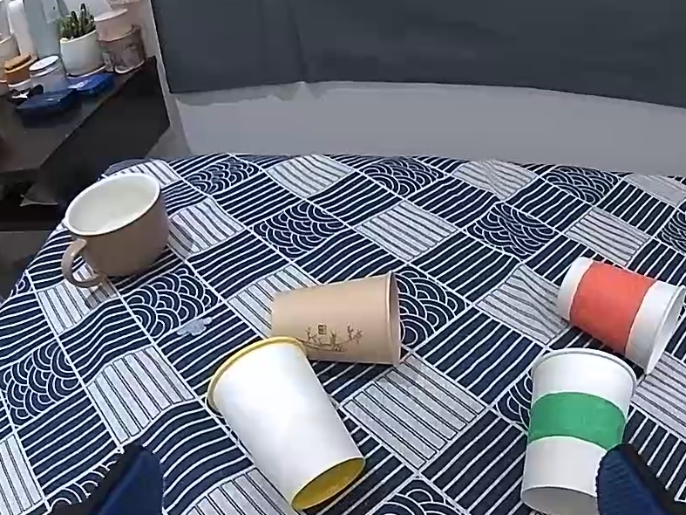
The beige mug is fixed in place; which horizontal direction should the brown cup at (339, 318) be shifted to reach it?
left
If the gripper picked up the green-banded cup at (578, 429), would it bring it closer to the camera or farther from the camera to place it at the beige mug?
farther
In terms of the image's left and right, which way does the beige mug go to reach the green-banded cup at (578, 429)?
right
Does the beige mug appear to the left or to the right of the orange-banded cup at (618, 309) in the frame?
left
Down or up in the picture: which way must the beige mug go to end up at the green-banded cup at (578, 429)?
down
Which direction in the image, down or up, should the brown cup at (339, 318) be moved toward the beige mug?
up
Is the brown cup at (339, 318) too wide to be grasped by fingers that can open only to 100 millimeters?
nope
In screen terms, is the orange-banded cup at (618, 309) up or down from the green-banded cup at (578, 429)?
up
